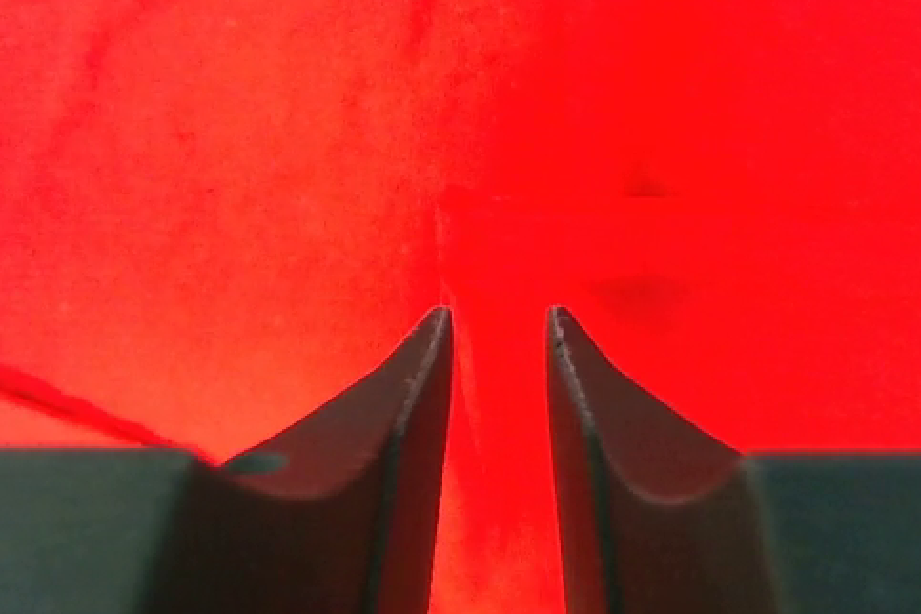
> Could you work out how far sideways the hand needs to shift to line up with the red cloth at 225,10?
9 centimetres to the left
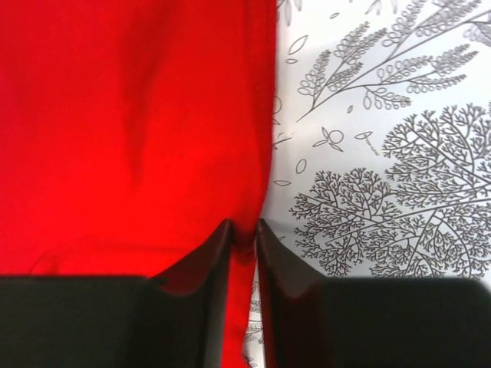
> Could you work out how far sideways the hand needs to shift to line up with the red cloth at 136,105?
5 centimetres to the left
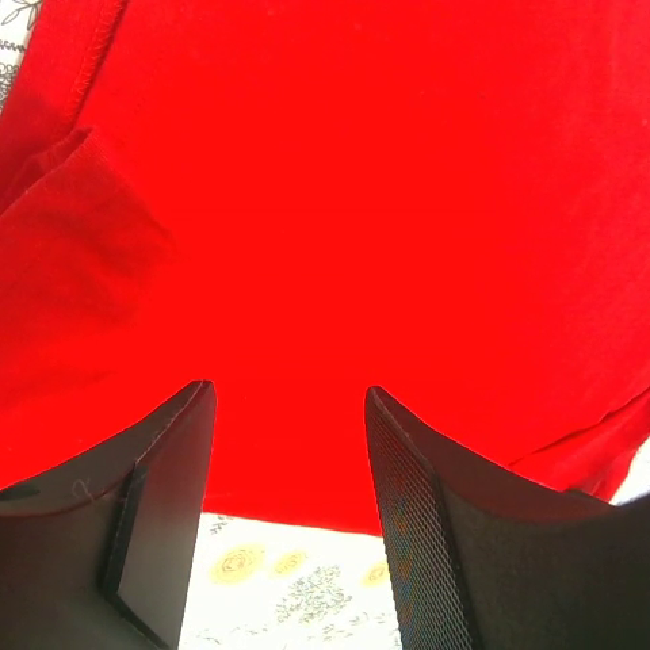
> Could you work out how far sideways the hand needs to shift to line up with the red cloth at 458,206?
7 centimetres to the right
